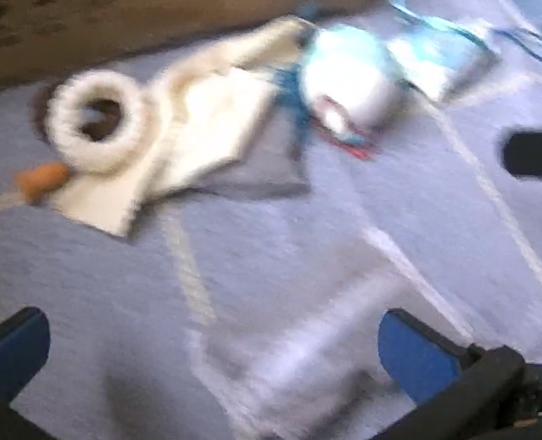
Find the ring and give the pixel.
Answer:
(98, 125)

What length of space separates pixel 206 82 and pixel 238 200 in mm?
54

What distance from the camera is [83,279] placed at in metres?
0.19

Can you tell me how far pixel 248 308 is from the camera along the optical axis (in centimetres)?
19.6

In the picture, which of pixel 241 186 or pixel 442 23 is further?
pixel 442 23

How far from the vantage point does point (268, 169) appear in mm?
217

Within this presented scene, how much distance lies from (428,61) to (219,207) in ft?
0.49

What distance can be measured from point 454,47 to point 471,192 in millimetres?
89

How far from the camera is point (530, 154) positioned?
17.2 centimetres

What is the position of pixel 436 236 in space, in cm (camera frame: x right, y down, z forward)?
(7.4, 0.8, 22.6)

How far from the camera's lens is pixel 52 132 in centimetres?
20.1

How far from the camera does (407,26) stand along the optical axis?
1.033 ft

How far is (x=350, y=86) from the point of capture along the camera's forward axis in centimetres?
22.4

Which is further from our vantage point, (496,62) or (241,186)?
(496,62)

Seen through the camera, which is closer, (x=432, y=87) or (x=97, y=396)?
(x=97, y=396)

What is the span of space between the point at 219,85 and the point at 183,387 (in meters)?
0.13

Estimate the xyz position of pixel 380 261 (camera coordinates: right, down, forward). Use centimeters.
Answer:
(4.6, 1.8, 21.5)

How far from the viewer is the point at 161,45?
0.880 ft
